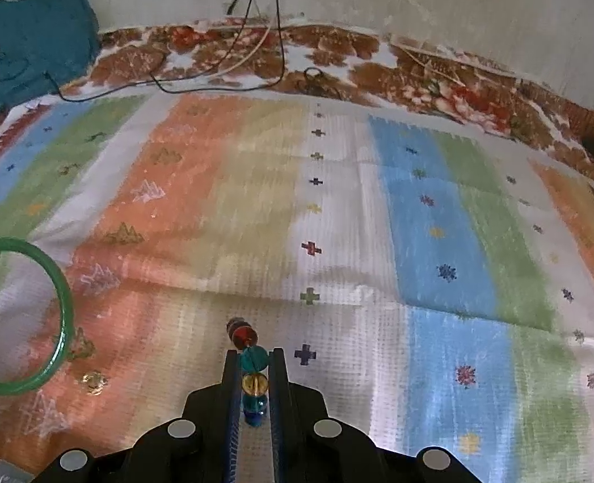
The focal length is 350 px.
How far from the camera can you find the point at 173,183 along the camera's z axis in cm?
38.9

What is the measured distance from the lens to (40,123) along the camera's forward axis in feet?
1.639

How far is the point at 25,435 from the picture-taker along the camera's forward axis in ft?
0.560

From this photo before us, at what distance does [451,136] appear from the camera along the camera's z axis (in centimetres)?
56.8

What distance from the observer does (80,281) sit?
27.9cm

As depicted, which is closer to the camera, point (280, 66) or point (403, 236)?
point (403, 236)

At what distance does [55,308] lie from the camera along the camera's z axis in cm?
25.4

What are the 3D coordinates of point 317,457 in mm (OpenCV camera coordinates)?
(6, 47, 66)

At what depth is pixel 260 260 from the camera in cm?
31.7

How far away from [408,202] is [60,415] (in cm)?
41.6

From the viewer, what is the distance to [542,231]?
0.418 m

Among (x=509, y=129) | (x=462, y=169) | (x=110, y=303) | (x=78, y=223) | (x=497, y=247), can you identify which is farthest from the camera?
(x=509, y=129)

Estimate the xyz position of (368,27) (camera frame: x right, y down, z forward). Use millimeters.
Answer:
(198, -560, 777)

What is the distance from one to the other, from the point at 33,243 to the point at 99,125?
0.896 feet

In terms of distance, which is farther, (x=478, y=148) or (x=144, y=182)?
(x=478, y=148)

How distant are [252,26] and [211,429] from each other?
93.3 cm

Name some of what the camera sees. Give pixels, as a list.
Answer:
- multicoloured bead bracelet (253, 360)

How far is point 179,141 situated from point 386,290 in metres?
0.336
